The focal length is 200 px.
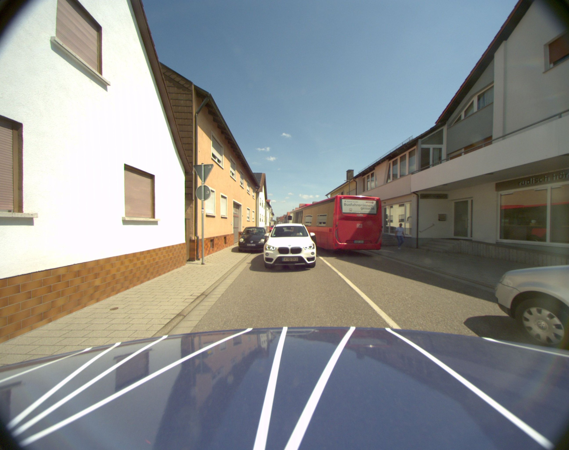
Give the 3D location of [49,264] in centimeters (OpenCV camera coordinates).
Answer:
(-359, 56, 303)

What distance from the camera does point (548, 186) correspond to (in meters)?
7.60

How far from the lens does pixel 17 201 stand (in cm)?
269

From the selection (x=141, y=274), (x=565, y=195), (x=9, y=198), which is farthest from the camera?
(x=565, y=195)

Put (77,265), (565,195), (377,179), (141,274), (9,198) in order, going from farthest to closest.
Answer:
(377,179), (565,195), (141,274), (77,265), (9,198)

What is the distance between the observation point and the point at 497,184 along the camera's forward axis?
30.6ft

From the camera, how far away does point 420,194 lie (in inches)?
482

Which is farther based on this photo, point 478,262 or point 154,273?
point 478,262

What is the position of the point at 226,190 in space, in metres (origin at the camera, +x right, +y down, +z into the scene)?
(-3.86, -2.41, 13.13)

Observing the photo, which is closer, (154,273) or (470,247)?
(154,273)

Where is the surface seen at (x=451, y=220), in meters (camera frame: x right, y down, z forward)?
(10.24, -0.42, 12.31)

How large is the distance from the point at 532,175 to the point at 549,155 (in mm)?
2273

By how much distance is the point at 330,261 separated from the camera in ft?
30.2

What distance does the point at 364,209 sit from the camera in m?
9.27

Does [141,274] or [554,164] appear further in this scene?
[554,164]

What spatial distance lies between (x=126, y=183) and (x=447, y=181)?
1255 centimetres

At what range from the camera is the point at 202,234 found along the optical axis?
8.96 meters

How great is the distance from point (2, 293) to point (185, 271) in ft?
15.1

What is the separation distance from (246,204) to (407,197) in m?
14.0

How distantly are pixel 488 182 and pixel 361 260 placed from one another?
6.51 metres

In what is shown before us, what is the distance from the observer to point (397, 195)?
45.7ft

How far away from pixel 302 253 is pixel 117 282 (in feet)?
15.6

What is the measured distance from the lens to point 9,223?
2.62 meters
